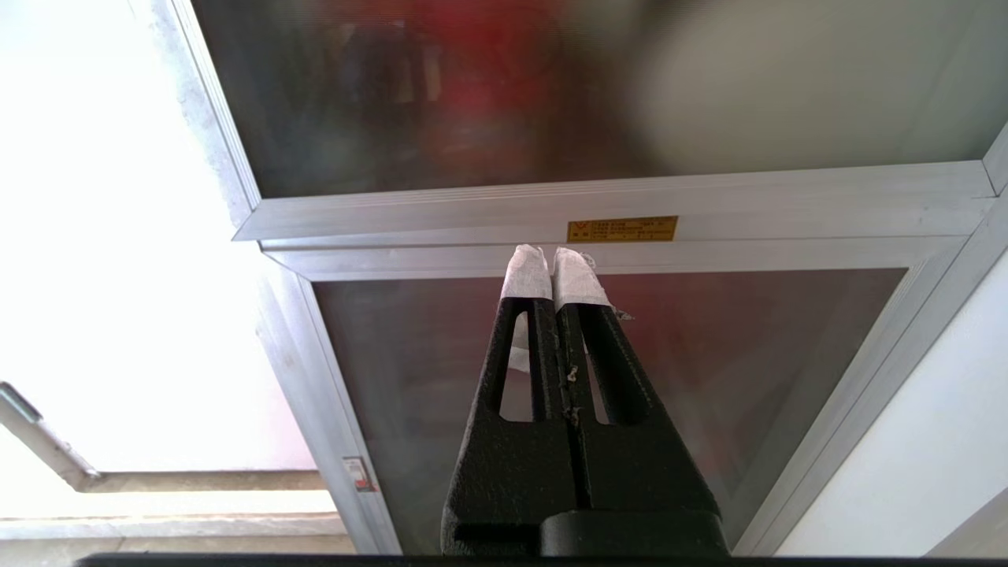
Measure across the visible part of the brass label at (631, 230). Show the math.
True size ≈ 9.2 cm
Edges: (567, 234), (677, 228)
Size in pixels = √((677 - 567)² + (234 - 228)²) = 110 px
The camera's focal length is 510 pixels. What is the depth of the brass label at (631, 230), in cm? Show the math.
Distance from the camera = focal length · true size / size in pixels = 510 · 9.2 / 110 = 42.7 cm
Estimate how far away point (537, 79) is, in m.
0.349
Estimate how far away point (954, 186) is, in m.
0.402
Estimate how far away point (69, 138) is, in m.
0.597
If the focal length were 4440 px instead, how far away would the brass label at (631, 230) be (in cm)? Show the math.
Distance from the camera = focal length · true size / size in pixels = 4440 · 9.2 / 110 = 371.3 cm
